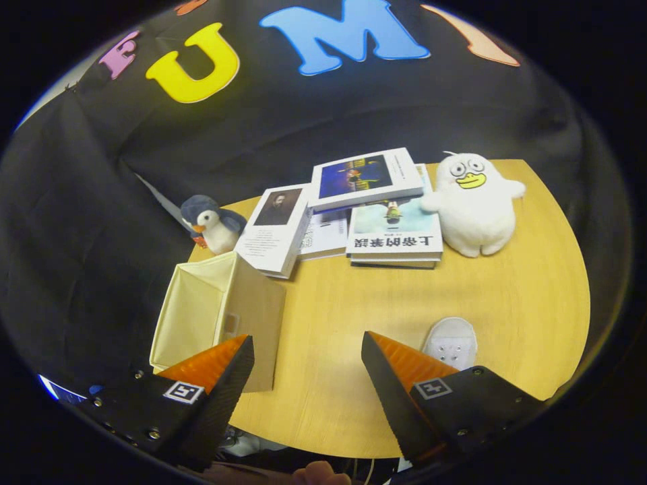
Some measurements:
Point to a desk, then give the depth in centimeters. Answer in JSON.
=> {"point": [341, 316], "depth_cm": 39.2}
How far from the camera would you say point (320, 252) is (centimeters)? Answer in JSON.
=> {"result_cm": 48.1}
